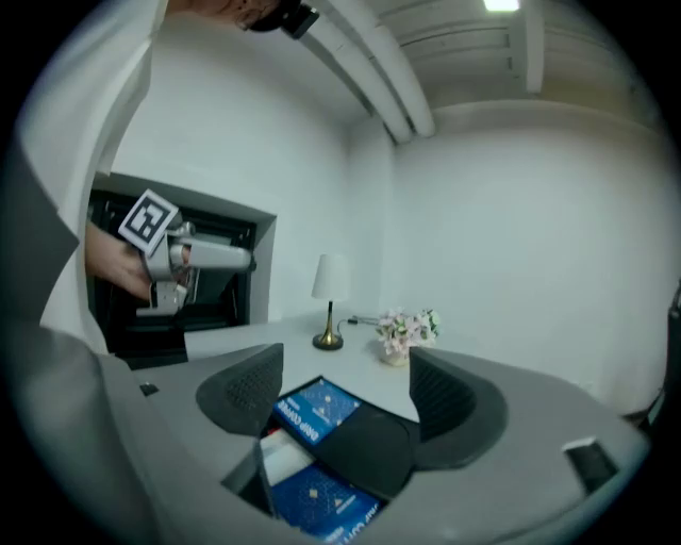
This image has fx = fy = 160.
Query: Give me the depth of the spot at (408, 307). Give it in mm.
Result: Around 1125 millimetres.
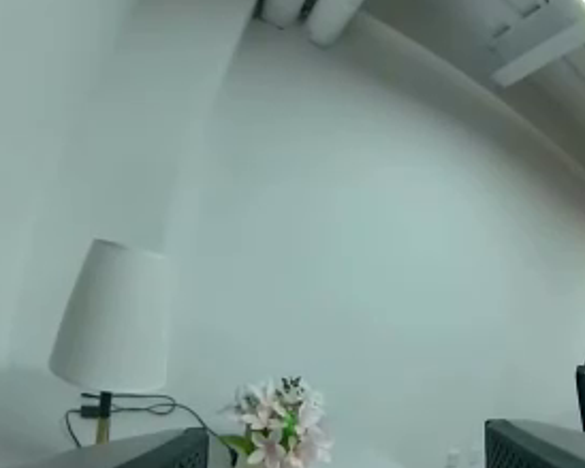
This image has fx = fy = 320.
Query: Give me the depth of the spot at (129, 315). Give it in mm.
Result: Around 358 millimetres.
